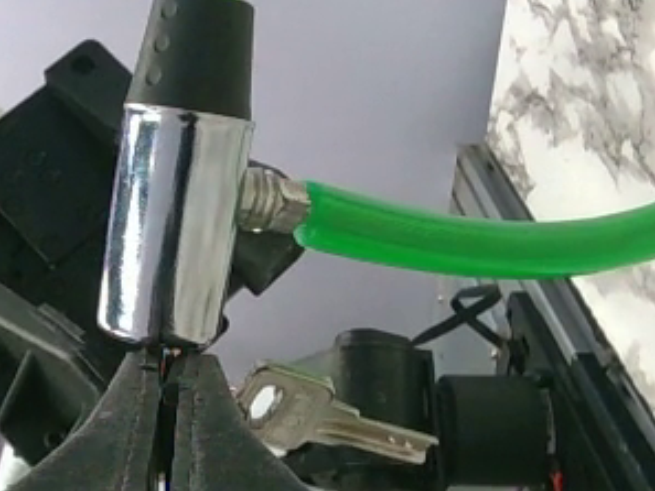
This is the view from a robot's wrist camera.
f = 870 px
What is the distance between the camera and point 589,364? Measure in metres.

0.462 m.

Next, the distance between point 495,269 and point 475,456. Measure in metres.

0.346 m.

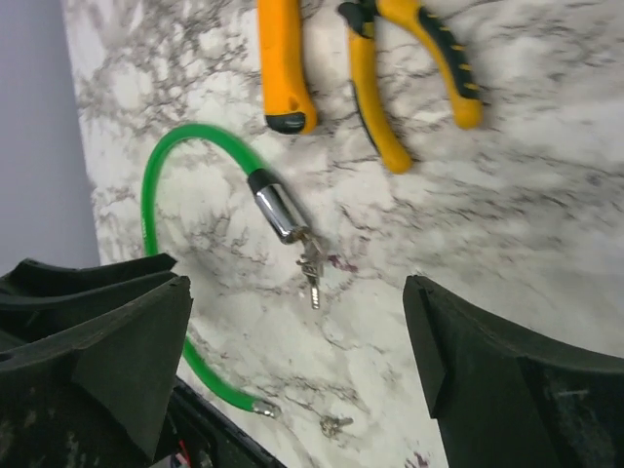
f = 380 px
What is the distance between the camera and point 175,253? Measure in metres.

0.423 m.

Next, the distance between point 175,253 and point 310,409. Measure in metres.

0.226 m.

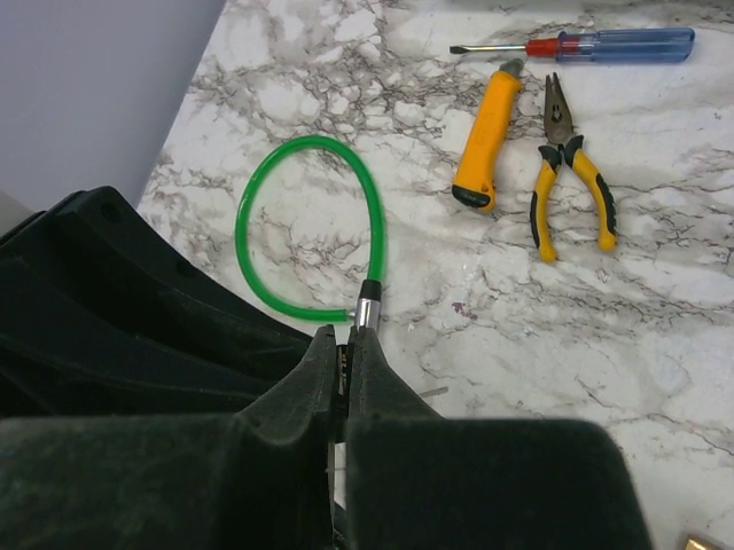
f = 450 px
What is the distance between the camera and point 131,202? Measure in metres.

0.699 m.

Next, the distance between point 109,61 and point 62,403. Measure in metres.

0.641 m.

